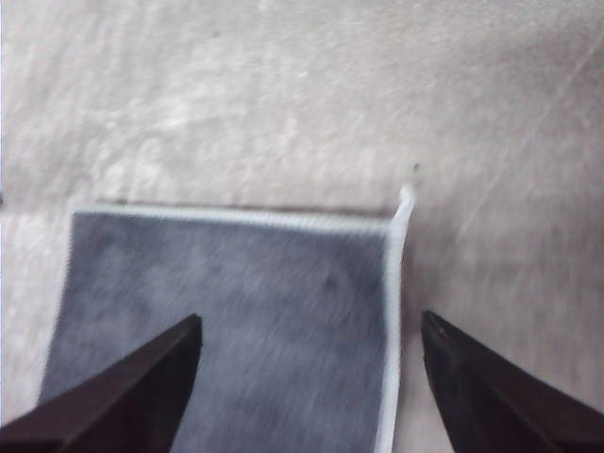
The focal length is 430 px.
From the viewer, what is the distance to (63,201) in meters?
0.341

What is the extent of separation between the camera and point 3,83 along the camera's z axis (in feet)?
1.576

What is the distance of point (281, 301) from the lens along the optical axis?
0.201m

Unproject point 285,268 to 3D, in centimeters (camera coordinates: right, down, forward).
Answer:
(-1.2, 2.1, 20.4)

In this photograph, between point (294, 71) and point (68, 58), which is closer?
point (294, 71)

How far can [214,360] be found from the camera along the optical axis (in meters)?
0.216

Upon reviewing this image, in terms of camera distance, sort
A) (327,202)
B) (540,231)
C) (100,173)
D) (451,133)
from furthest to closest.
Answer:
1. (100,173)
2. (327,202)
3. (451,133)
4. (540,231)

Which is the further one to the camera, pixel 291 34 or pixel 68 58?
pixel 68 58

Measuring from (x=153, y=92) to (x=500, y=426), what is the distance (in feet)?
0.967

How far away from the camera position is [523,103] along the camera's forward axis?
6.26 inches

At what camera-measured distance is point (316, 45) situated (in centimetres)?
22.4

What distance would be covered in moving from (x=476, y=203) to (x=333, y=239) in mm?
62

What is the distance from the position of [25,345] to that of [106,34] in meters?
0.259

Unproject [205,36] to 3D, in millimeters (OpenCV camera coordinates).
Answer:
(-69, -124, 281)

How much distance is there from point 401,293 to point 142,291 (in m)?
0.166

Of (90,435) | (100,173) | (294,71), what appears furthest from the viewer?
(100,173)

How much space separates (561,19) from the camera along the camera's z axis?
0.158 metres

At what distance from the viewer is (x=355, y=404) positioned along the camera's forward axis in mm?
170

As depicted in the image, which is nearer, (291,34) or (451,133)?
(451,133)

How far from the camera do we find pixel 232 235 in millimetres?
228

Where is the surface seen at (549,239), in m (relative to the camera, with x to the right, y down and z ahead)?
(0.081, 0.005, 0.145)

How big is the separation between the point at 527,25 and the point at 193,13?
219 millimetres

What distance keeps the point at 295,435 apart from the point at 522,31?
0.186 meters
